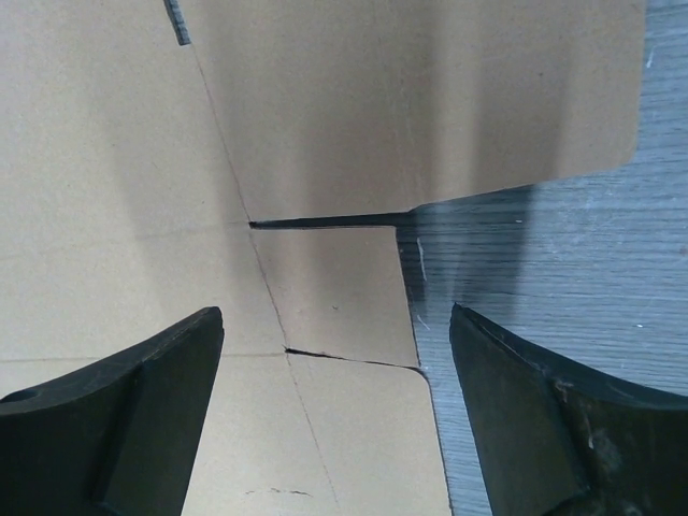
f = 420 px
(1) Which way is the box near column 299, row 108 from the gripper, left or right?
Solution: left
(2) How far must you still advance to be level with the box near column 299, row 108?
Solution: 0.040 m
